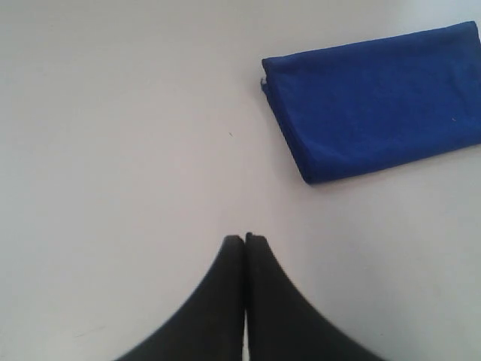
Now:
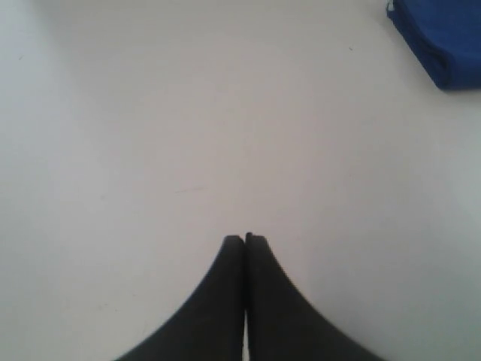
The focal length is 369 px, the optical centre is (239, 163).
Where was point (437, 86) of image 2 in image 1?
[303, 178]
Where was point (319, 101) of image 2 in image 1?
[206, 206]
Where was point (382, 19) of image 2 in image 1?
[257, 94]
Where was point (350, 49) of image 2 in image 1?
[231, 135]
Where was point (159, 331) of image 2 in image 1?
on the gripper
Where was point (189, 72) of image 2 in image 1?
[75, 178]
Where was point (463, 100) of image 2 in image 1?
[323, 191]
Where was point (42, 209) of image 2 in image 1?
out of view
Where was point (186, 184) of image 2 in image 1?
[89, 329]
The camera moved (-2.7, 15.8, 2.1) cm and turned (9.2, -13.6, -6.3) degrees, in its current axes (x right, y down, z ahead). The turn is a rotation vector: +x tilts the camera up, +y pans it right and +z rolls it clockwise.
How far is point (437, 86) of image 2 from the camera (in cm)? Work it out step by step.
Match in image 1: (303, 178)
Lens distortion: small
Without the rotation = (303, 178) rotated by (-9.2, 13.6, 6.3) degrees = (396, 255)
Disparity in y = 255 − 86 = 169 px
Pixels from centre = 255 − 163 = 92 px
Depth = (focal length × move down − pixels from centre × move ahead) / disparity = (369 × 15.8 − 92 × 2.1) / 169 = (5830.2 − 193.2) / 169 = 5637 / 169 = 33.4 cm
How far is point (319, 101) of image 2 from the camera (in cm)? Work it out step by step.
Match in image 1: (206, 206)
Lens distortion: small
Without the rotation = (206, 206) rotated by (-9.2, 13.6, 6.3) degrees = (286, 269)
Disparity in y = 269 − 101 = 168 px
Pixels from centre = 269 − 163 = 106 px
Depth = (focal length × move down − pixels from centre × move ahead) / disparity = (369 × 15.8 − 106 × 2.1) / 168 = (5830.2 − 222.6) / 168 = 5607.6 / 168 = 33.4 cm
